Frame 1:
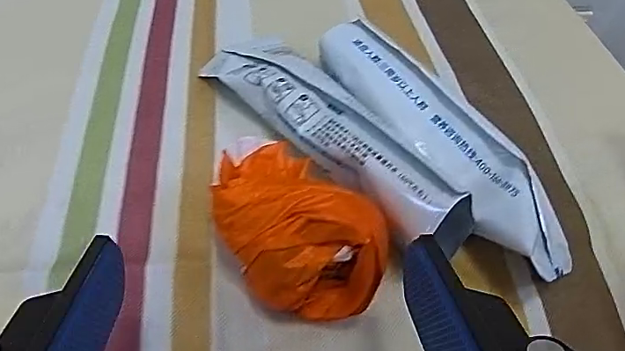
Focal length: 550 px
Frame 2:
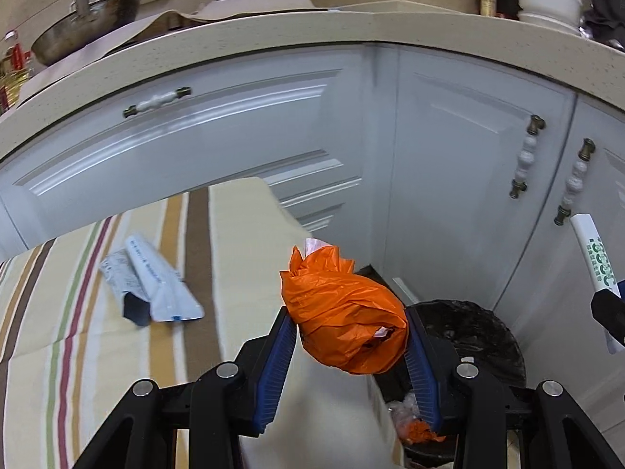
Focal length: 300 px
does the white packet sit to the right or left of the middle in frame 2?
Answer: left
